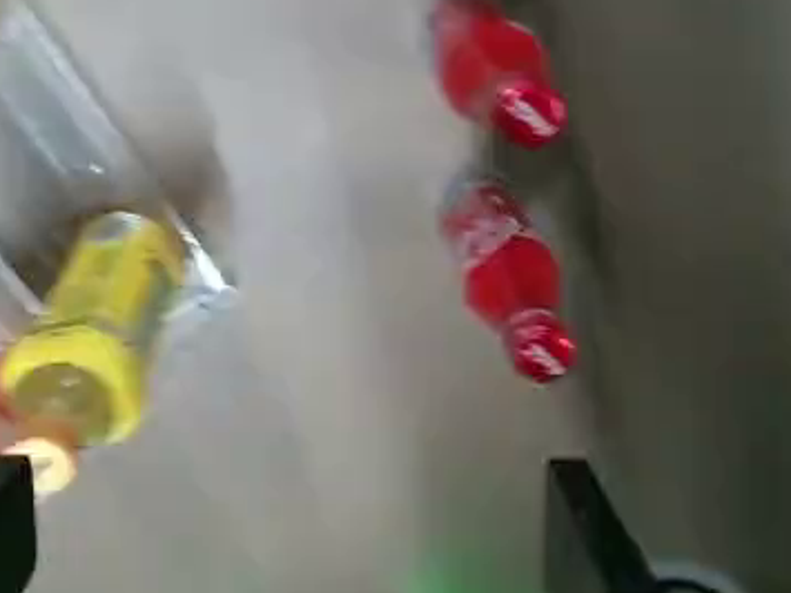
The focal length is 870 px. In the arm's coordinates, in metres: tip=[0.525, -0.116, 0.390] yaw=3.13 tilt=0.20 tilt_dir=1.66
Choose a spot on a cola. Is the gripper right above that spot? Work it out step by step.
Cola: pixel (500, 67)
Where the gripper would land: (324, 69)
Error right in the picture ≈ 0.077 m
Error up in the picture ≈ 0.029 m
Picture right, in the arm's axes = (cos(yaw), sin(yaw)) = (cos(3.13), sin(3.13)) = (-1.000, 0.012)
Picture up, in the arm's axes = (-sin(yaw), cos(yaw)) = (-0.012, -1.000)
Move = error right × picture right + error up × picture up = 0.077 × (-1.000, 0.012) + 0.029 × (-0.012, -1.000) = (-0.077, -0.028) m
Goal = tip + move = (0.525, -0.116) + (-0.077, -0.028) = (0.448, -0.144) m
Distance to move = √((-0.077)² + (-0.028)²) = 0.082 m
Lined up (within 0.02 m)? 0.082 ≥ 0.02, so no
